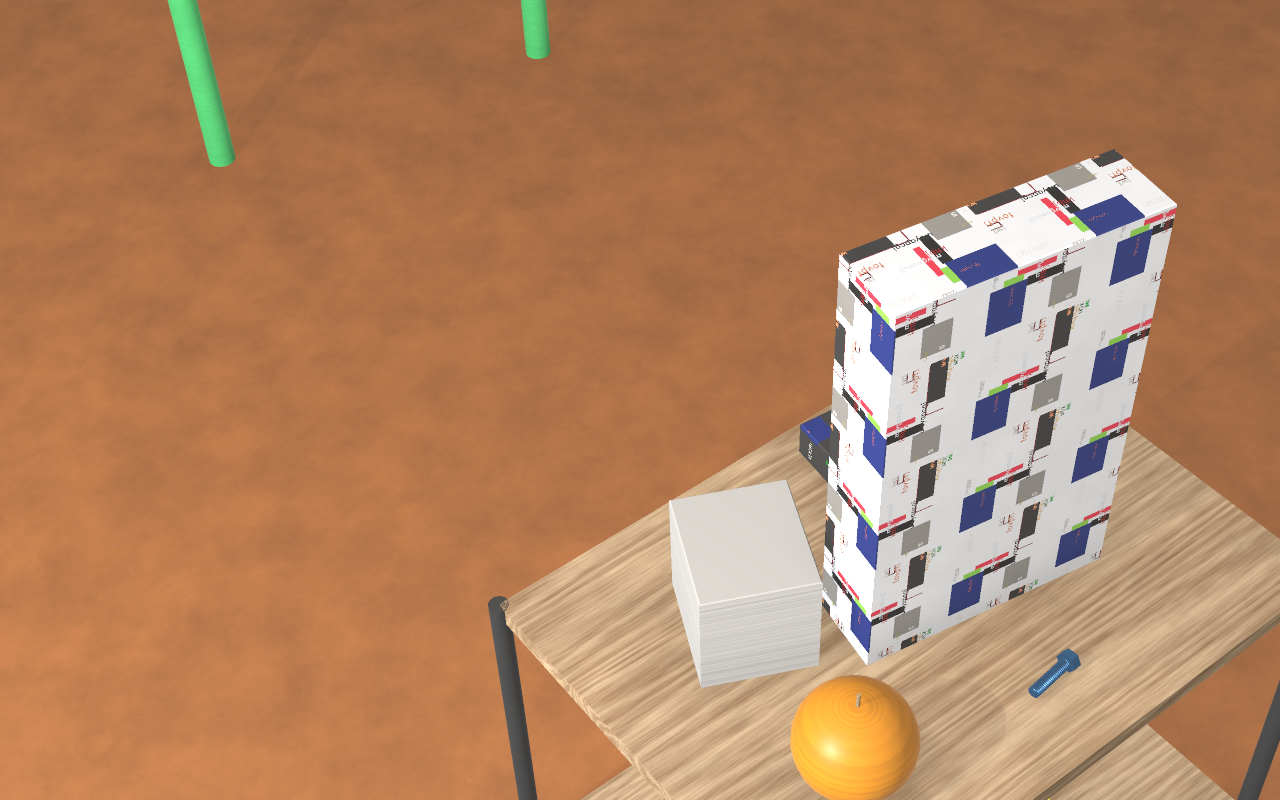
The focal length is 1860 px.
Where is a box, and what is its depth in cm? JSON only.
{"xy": [745, 583], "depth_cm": 109.9}
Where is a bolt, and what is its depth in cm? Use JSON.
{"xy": [1055, 672], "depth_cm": 113.5}
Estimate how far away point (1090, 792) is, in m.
1.405
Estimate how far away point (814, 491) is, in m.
1.257
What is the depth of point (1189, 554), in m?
1.207
